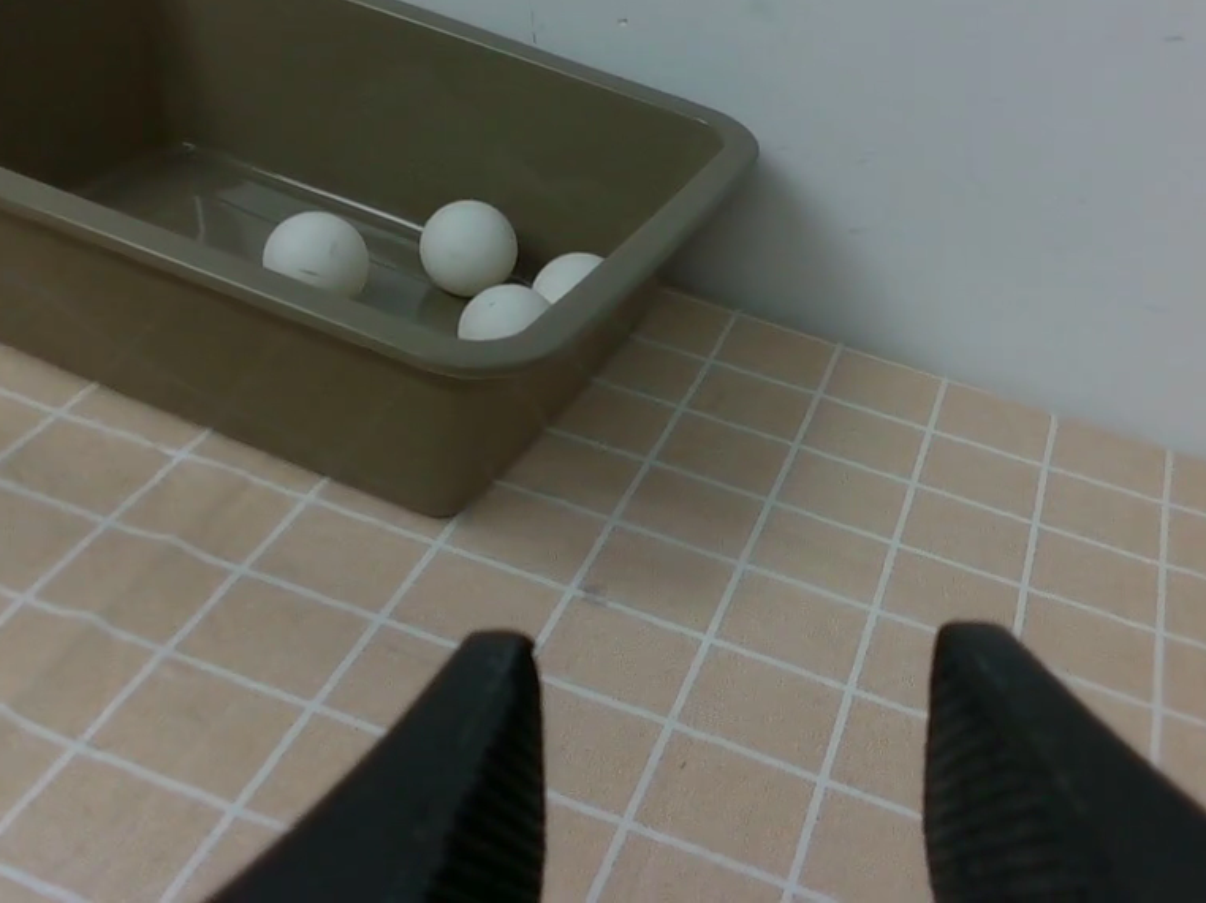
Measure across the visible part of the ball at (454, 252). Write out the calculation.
Physical span: about 4.0 cm
Opposite edges: (423, 268), (510, 225)
Span in the image = sqrt((510 - 423)^2 + (268 - 225)^2) = 97 px
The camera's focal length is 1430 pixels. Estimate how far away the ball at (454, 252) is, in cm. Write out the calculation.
Distance = focal length * physical span / span in the image = 1430 * 4.0 / 97 = 59.0 cm
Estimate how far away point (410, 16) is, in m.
0.610
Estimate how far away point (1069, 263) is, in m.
0.581
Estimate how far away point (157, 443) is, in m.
0.495
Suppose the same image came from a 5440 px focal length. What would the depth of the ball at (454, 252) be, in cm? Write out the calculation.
Distance = focal length * physical span / span in the image = 5440 * 4.0 / 97 = 224.3 cm
